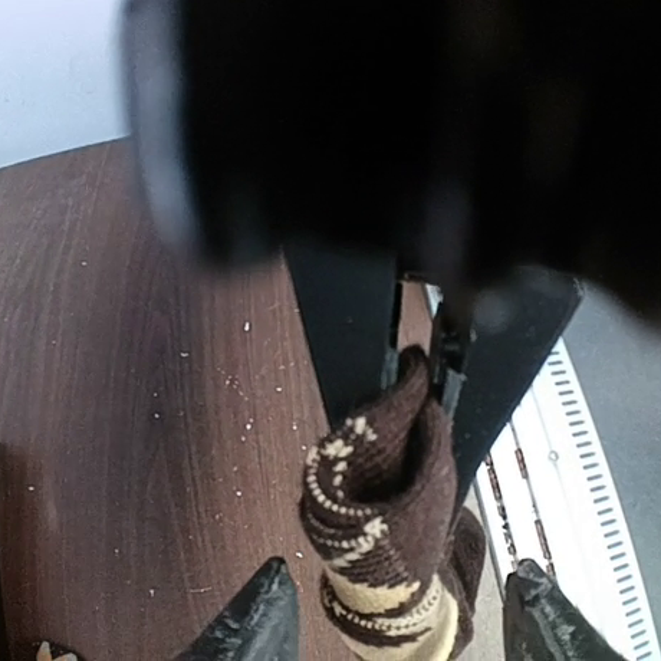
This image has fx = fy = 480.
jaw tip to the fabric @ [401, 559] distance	2.3 centimeters
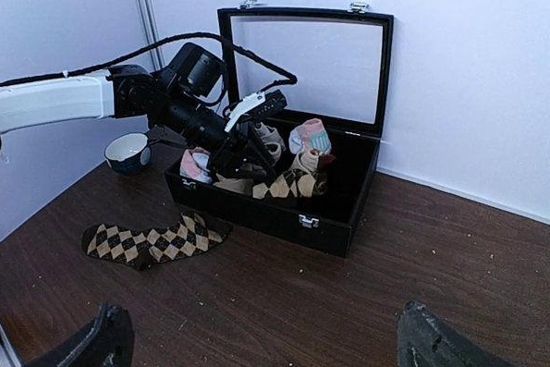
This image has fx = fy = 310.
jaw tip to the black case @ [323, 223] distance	36.5 centimeters
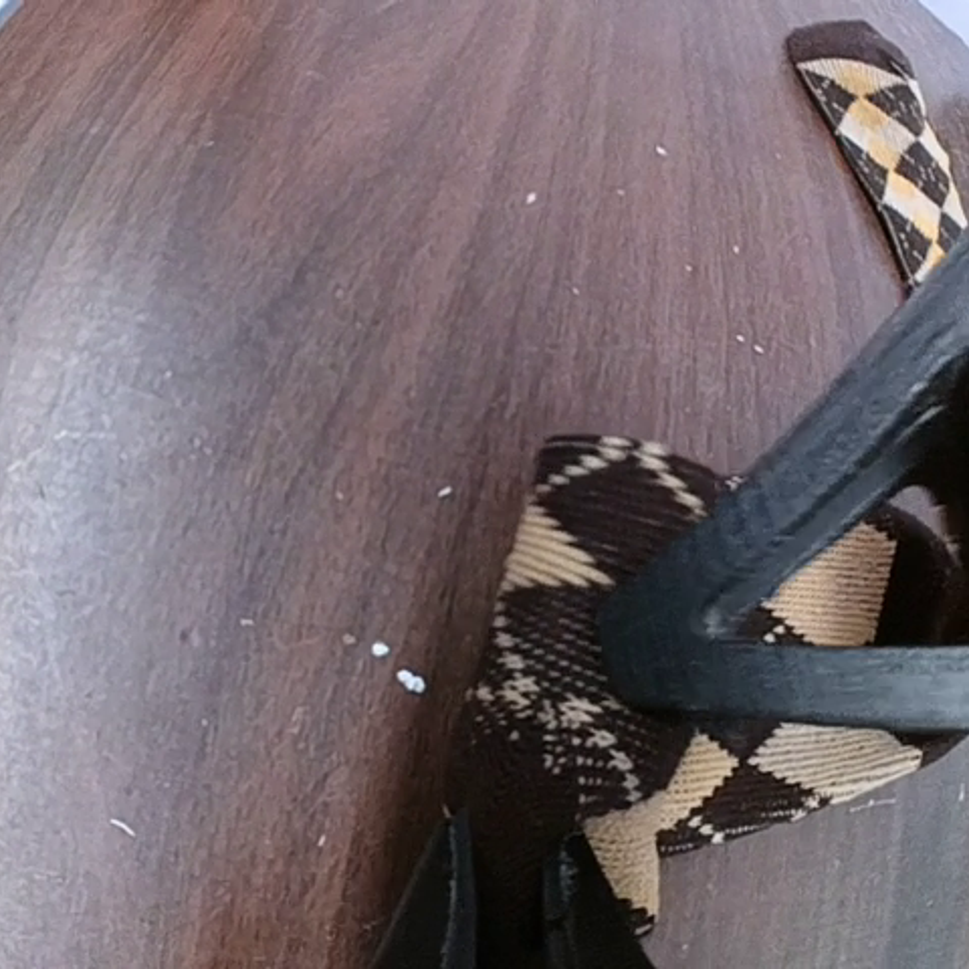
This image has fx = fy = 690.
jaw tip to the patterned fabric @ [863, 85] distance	26.4 centimeters
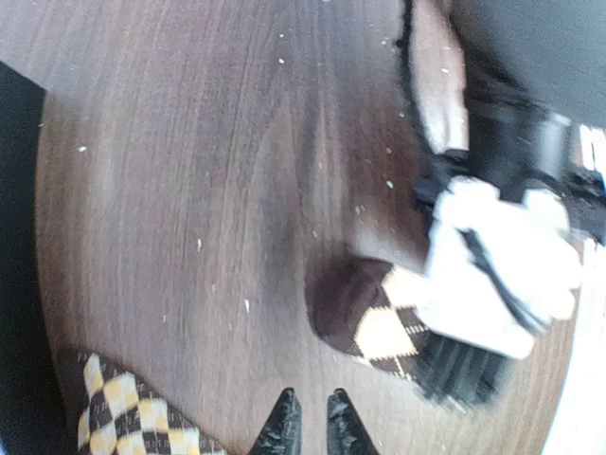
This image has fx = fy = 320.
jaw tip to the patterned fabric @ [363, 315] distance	10.8 centimeters
